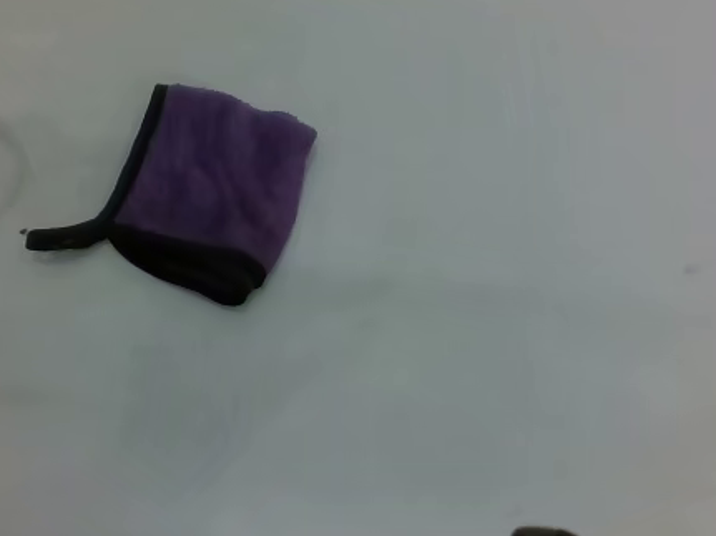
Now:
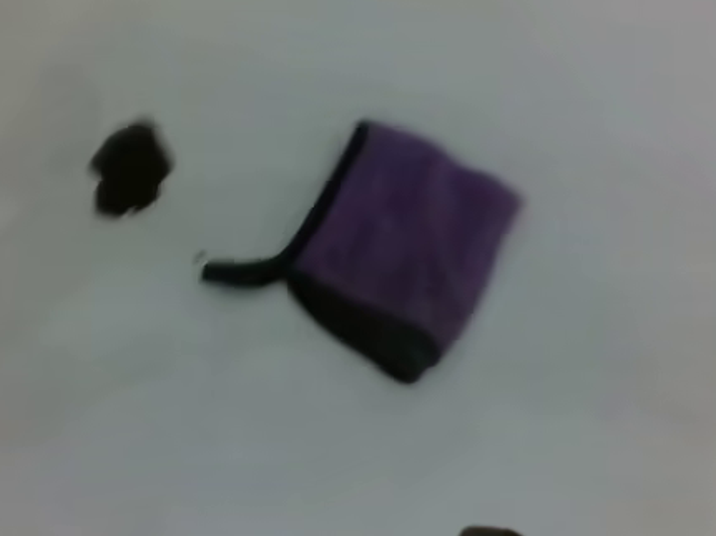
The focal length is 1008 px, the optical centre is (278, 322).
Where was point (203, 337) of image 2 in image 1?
[37, 302]
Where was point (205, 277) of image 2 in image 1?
[29, 247]
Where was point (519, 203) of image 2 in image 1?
[312, 135]
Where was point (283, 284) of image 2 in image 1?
[107, 244]
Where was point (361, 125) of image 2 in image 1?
[158, 88]
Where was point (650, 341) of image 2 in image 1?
[449, 231]
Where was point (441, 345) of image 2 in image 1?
[264, 267]
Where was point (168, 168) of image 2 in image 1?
out of view
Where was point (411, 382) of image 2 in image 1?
[240, 305]
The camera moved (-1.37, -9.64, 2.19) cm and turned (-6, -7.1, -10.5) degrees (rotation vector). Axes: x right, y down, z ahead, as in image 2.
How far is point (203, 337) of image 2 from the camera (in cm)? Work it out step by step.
In image 1: (37, 302)
Lens distortion: small
Corrected for the turn = (37, 302) rotated by (6, 7.1, 10.5) degrees = (181, 166)
Parallax in y = 166 − 337 = -171 px
Pixels from centre = 166 − 322 = -156 px
Depth = (focal length × move down − pixels from centre × move ahead) / parallax = (1008 × (-9.64) − (-156) × 2.19) / (-171) = (-9717.12 − (-341.64)) / (-171) = -9375.48 / (-171) = 54.8 cm
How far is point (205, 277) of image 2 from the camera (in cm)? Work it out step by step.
In image 1: (29, 247)
Lens distortion: small
Corrected for the turn = (29, 247) rotated by (6, 7.1, 10.5) degrees = (182, 110)
Parallax in y = 110 − 277 = -167 px
Pixels from centre = 110 − 322 = -212 px
Depth = (focal length × move down − pixels from centre × move ahead) / parallax = (1008 × (-9.64) − (-212) × 2.19) / (-167) = (-9717.12 − (-464.28)) / (-167) = -9252.84 / (-167) = 55.4 cm
